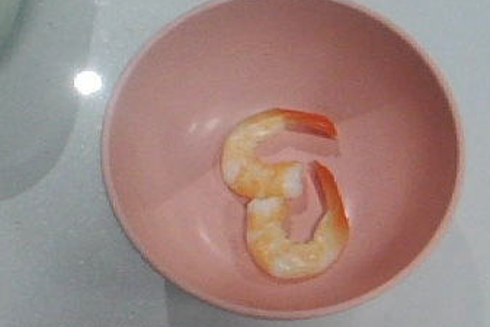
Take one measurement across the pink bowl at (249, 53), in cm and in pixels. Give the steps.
Physical size ~ 13.5 cm
Edges: (102, 154), (461, 154)
Size in the image = 461 - 102 = 359 px
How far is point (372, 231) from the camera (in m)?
0.299
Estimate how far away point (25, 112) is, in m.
0.336
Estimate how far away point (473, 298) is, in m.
0.314
